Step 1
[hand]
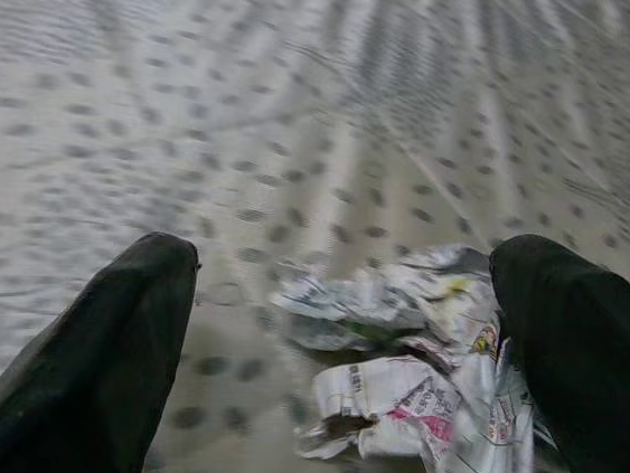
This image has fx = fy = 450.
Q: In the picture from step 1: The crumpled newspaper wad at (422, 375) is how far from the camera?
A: 10 cm
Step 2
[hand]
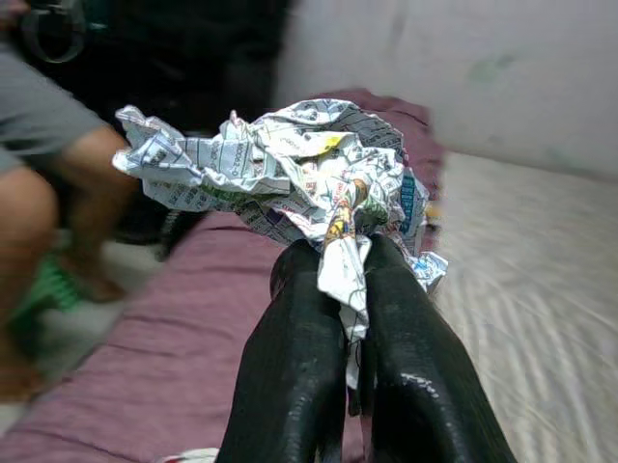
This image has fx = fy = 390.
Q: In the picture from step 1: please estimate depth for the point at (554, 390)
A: 8 cm
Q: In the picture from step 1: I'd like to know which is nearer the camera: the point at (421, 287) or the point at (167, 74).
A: the point at (421, 287)
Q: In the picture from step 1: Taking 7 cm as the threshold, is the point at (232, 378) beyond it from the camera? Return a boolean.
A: true
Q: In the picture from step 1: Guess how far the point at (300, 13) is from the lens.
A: 24 cm
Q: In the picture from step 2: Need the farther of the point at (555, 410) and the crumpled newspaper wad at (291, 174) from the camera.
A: the point at (555, 410)
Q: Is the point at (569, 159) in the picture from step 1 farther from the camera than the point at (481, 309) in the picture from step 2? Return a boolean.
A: false
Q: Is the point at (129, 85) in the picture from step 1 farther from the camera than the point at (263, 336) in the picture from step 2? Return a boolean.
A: true
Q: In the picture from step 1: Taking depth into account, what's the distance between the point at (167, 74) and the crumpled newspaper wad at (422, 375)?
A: 15 cm
